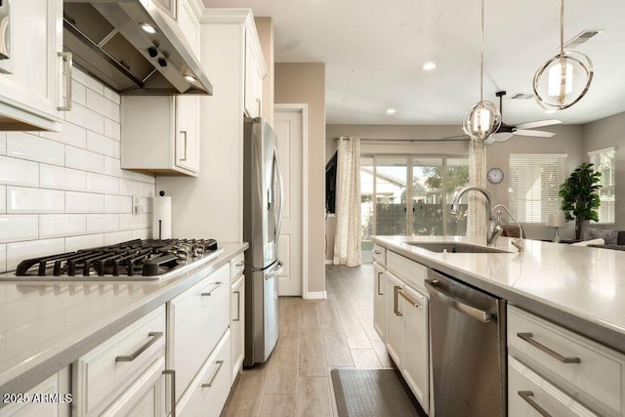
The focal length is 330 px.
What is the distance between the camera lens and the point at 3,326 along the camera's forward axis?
60 centimetres

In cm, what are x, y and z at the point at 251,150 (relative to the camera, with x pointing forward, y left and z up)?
(220, 41, 39)

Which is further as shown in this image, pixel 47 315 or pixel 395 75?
pixel 395 75

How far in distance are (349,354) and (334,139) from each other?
5.24 meters

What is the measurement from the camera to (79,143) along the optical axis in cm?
145

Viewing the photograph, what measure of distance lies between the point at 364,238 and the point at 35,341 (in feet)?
22.1

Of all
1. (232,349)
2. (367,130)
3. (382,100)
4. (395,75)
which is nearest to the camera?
(232,349)

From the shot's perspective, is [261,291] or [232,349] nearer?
[232,349]

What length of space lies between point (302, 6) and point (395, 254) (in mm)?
2444

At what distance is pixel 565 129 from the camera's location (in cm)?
705

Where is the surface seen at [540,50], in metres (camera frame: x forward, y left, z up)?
(3.79, -2.65, 1.84)

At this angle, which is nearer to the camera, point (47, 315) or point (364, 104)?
point (47, 315)

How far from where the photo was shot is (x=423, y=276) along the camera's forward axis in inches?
62.3

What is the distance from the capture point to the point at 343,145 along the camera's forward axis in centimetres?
679

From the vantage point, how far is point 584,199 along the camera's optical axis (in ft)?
20.9

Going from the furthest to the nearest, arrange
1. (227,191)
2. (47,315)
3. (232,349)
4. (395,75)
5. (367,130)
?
(367,130)
(395,75)
(227,191)
(232,349)
(47,315)

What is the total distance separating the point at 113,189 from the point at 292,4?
236 cm

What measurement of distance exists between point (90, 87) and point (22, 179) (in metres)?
0.61

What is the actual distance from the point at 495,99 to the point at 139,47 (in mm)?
5716

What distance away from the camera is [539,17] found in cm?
314

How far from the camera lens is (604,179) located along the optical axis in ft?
21.0

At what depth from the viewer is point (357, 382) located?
2043 mm

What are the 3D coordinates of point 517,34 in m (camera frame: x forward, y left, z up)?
(3.45, -2.17, 1.84)
